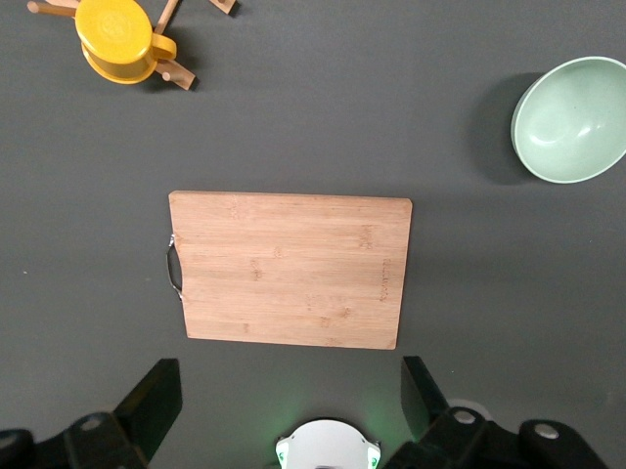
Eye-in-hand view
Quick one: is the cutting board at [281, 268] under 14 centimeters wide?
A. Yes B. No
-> B.
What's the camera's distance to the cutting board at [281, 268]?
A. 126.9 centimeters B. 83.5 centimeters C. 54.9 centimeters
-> C.
